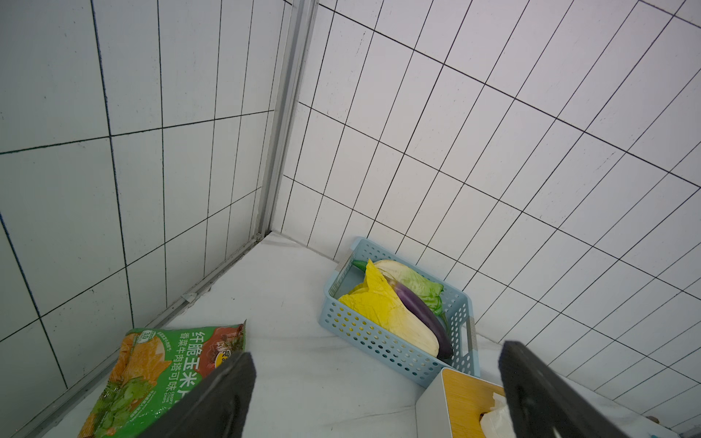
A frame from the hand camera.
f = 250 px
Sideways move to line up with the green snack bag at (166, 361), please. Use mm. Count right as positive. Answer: -243
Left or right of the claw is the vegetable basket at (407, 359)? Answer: right
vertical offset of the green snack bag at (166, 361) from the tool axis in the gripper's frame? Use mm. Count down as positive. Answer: 195
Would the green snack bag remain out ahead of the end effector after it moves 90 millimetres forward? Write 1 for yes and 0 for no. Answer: 1
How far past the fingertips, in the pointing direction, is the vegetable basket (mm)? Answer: 214
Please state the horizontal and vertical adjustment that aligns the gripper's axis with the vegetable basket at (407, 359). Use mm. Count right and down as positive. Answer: (77, 304)
